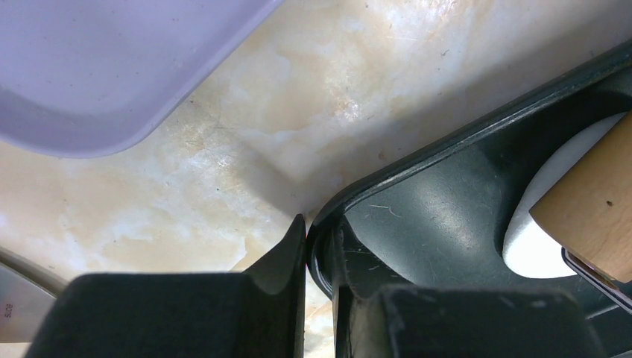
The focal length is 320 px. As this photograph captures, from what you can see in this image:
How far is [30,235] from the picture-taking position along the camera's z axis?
13.7 centimetres

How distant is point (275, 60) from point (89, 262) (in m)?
0.128

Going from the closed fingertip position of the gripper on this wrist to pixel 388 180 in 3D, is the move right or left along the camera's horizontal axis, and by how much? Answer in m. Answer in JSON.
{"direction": "right", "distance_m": 0.029}

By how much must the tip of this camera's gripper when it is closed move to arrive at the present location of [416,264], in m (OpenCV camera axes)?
(0.051, 0.027, 0.024)

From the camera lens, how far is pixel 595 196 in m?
0.128

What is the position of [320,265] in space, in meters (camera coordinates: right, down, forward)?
(0.000, 0.040, 0.148)

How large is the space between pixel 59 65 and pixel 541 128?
0.596 feet

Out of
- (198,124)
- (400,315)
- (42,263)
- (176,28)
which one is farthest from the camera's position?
(42,263)

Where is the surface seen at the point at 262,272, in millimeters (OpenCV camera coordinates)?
(-15, 25, 85)

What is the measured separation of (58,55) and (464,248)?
191mm

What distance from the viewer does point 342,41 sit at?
112mm

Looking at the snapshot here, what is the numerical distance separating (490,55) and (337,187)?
0.264ft

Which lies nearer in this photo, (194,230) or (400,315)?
(400,315)

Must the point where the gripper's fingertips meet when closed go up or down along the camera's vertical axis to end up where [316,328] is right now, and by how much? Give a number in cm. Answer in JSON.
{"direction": "down", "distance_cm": 7.5}

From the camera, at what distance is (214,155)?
12.9 cm

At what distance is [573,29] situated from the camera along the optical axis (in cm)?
12.1

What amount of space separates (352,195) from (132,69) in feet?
0.304

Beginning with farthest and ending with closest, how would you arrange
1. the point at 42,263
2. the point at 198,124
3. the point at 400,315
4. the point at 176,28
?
the point at 42,263
the point at 198,124
the point at 176,28
the point at 400,315

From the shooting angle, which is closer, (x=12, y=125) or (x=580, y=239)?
(x=12, y=125)

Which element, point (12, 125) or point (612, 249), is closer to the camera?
point (12, 125)

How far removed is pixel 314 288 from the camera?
181 millimetres

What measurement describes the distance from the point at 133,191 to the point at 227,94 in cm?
5.9

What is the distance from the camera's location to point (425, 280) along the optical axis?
181mm

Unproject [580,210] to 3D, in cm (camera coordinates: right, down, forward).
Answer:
(10.7, 1.3, 13.2)

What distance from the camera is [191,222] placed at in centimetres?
14.5

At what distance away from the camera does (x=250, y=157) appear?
0.132 metres

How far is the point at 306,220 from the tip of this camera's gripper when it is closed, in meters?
0.008
